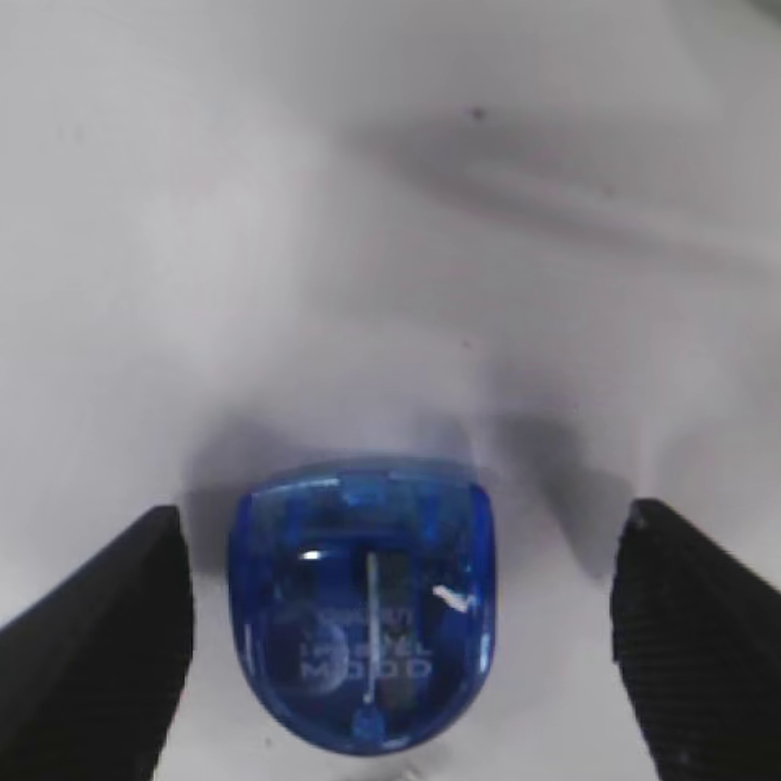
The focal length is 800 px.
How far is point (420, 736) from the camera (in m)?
0.115
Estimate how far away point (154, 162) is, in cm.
10.4
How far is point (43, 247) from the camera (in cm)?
10.8
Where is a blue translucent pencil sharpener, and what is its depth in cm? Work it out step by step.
Pixel: (363, 561)
Opposite edges: (232, 607), (494, 607)
Apparent size = 494 - 232 = 262 px
Real size ~ 3.5 cm
Depth = focal length * real size / apparent size = 800 * 3.5 / 262 = 10.7 cm
